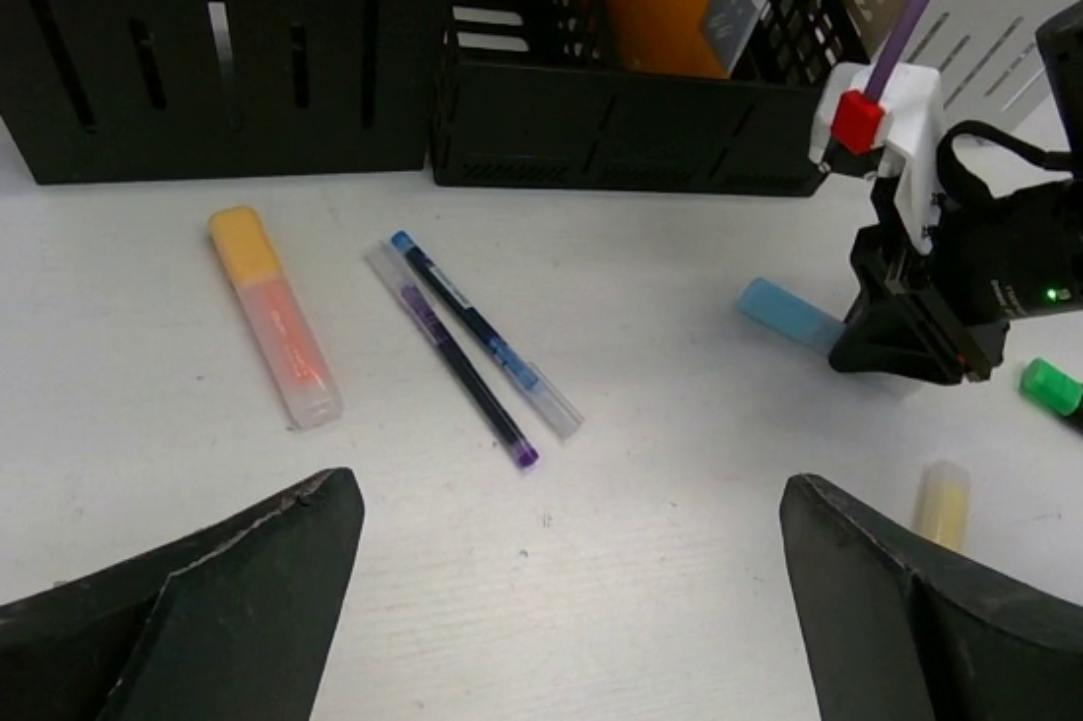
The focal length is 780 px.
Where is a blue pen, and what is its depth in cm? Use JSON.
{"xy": [542, 394], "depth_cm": 39.6}
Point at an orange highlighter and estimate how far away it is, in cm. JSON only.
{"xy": [284, 335], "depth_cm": 35.9}
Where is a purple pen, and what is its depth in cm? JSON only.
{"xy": [384, 261], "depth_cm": 40.6}
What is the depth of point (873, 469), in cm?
43.7
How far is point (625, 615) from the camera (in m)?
0.362
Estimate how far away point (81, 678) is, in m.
0.072
